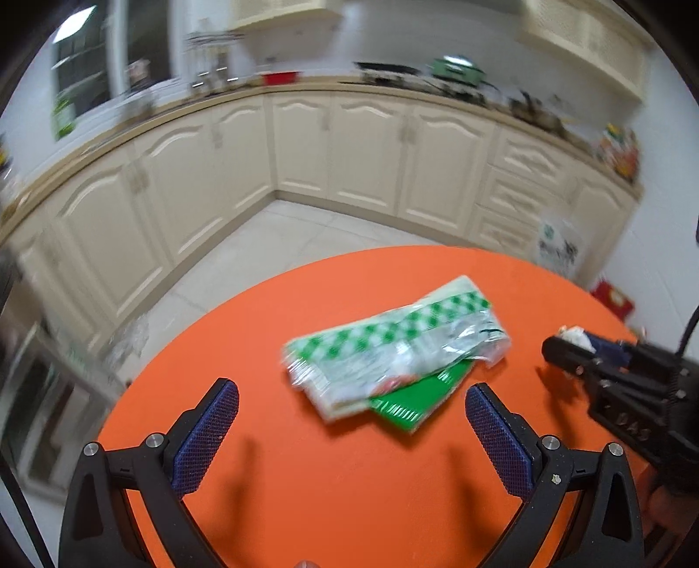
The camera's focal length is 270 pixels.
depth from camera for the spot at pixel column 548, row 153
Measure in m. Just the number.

0.830

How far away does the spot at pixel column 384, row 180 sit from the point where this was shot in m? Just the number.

1.312

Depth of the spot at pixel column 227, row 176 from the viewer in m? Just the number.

1.298

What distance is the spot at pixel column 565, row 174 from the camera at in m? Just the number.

0.849

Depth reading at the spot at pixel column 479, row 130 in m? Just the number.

0.927

